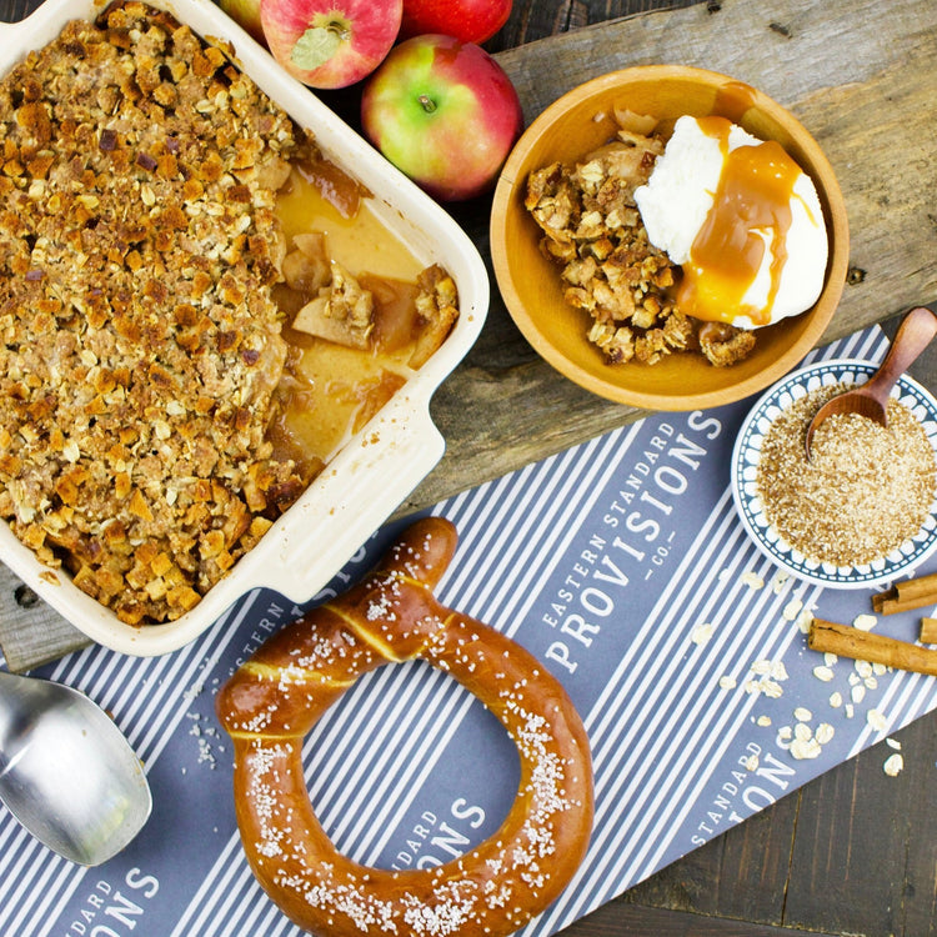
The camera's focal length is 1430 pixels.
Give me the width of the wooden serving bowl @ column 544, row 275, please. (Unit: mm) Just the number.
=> 152
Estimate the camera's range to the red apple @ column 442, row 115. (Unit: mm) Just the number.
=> 601
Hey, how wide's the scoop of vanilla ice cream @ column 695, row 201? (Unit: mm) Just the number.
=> 75
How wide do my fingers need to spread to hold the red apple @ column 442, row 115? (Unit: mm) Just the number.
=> 71
